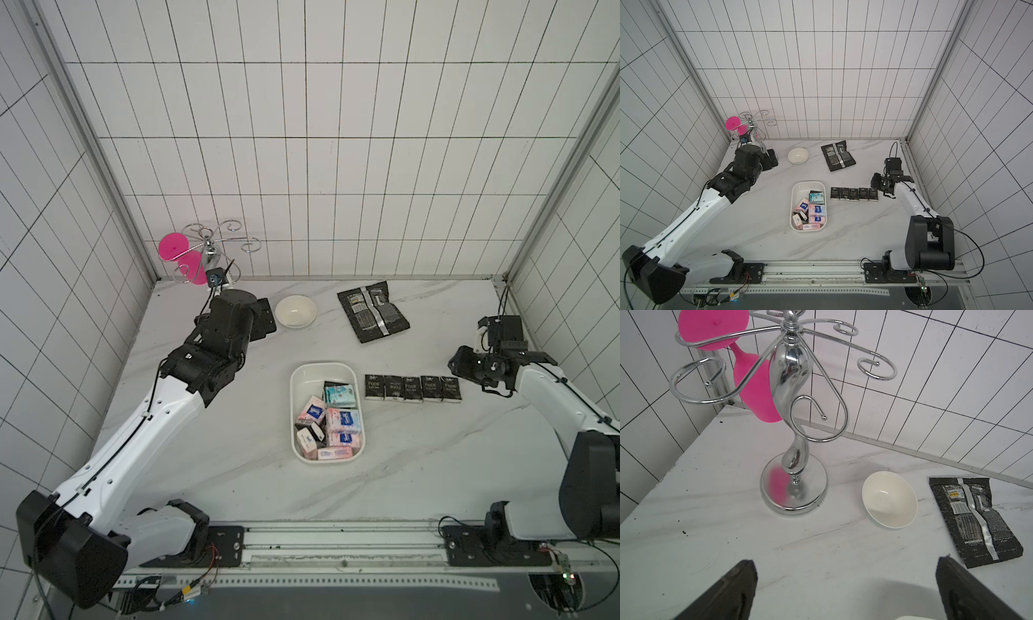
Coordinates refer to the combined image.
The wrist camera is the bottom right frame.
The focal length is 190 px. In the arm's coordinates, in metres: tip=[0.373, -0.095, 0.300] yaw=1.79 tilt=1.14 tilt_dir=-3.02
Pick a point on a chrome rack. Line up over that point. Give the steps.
Chrome rack: at (792, 376)
Going straight down, the gripper lands at: (806, 601)
Offset right in the picture: about -0.052 m
Offset up in the picture: about 0.193 m
Picture right, in the arm's axes = (cos(yaw), sin(yaw)) = (cos(1.79), sin(1.79)) = (-0.217, 0.976)
Picture up, in the arm's axes = (-sin(yaw), cos(yaw)) = (-0.976, -0.217)
Move = offset right * picture right + offset up * picture up = -0.052 * (-0.217, 0.976) + 0.193 * (-0.976, -0.217) = (-0.177, -0.093) m
Target = tip + move = (0.373, -0.095) + (-0.177, -0.093) = (0.196, -0.188) m
Length of the move = sqrt((-0.177)^2 + (-0.093)^2) = 0.200 m
Already lined up (within 0.02 m)? 0.200 >= 0.02, so no
